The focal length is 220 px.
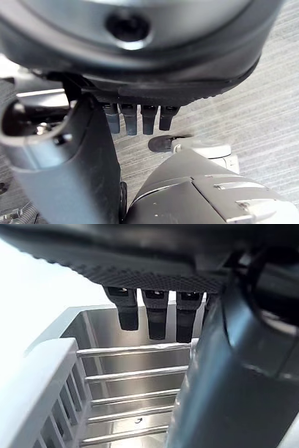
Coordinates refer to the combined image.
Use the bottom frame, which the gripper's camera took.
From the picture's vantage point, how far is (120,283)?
0.283 feet

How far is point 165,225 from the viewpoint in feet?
0.151

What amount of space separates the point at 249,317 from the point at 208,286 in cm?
2.6

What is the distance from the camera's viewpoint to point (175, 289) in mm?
80

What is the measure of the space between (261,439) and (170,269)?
0.167ft

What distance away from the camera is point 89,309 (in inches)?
14.77

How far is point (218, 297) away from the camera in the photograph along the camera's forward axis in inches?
2.28

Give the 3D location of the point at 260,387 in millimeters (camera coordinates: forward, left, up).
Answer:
(47, -26, -12)

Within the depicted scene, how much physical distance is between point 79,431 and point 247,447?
0.569 feet

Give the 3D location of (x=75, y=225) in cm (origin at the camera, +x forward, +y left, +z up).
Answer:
(5.0, 1.5, 2.3)

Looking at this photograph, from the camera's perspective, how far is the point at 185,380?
0.213 feet

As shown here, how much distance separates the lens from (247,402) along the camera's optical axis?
5.0cm

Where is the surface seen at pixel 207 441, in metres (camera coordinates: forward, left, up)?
(0.059, -0.016, -0.029)

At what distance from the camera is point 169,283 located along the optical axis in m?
0.077

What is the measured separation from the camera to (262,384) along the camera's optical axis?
47mm

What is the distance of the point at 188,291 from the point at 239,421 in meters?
0.047
